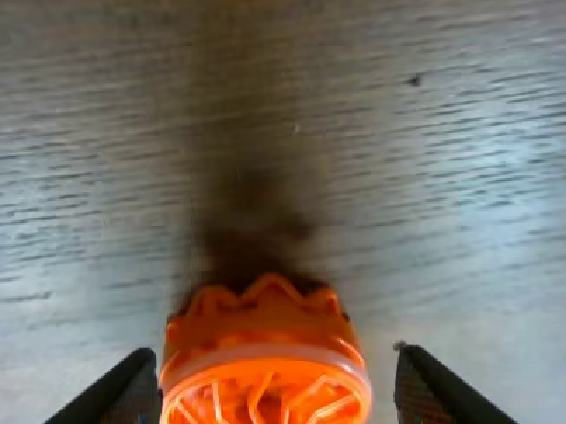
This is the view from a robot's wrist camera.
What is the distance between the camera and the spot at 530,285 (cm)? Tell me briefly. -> Maybe 12.0 cm.
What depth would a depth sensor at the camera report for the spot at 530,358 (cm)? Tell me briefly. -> 14.6 cm, roughly.
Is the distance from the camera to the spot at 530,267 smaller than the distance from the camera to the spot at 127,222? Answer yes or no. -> no
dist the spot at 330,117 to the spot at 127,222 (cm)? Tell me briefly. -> Best guess: 4.7 cm.
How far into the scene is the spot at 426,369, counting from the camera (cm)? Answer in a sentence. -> I'd say 8.0 cm.
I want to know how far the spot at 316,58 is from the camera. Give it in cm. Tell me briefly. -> Approximately 7.4 cm.
